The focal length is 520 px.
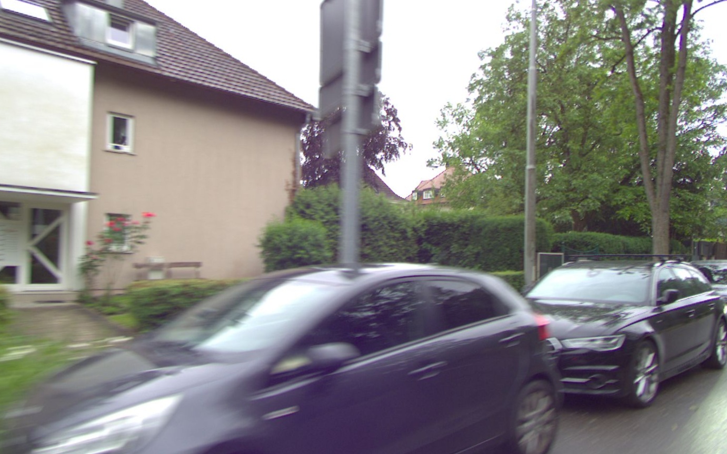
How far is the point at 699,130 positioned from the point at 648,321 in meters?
24.2

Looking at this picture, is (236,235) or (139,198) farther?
(236,235)

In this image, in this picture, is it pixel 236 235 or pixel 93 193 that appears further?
pixel 236 235

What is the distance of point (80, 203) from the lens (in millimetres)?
12639

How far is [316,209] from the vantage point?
17.2 meters

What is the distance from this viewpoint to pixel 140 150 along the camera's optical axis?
1421cm

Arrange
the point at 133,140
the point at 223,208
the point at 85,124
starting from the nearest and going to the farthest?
the point at 85,124 → the point at 133,140 → the point at 223,208

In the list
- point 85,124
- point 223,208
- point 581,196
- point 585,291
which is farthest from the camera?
point 581,196

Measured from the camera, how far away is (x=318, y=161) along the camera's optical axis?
51040mm

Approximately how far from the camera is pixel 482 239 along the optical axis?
61.7 feet

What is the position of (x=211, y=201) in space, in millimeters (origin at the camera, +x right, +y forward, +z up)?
(-4671, 15685, 755)

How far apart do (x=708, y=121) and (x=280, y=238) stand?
72.3ft

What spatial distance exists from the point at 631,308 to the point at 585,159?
22.8 m

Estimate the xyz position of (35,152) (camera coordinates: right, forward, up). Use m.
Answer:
(-7.84, 11.87, 1.73)

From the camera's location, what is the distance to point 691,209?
2928 centimetres

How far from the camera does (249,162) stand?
54.6 feet

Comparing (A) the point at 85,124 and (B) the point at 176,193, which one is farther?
(B) the point at 176,193

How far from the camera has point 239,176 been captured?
1636 cm

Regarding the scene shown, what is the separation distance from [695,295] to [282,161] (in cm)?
1298

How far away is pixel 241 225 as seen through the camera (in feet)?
53.9

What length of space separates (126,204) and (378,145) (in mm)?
41054

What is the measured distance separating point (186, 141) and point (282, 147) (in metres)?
3.47

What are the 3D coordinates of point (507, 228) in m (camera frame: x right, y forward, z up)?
(4.73, 17.91, -0.07)
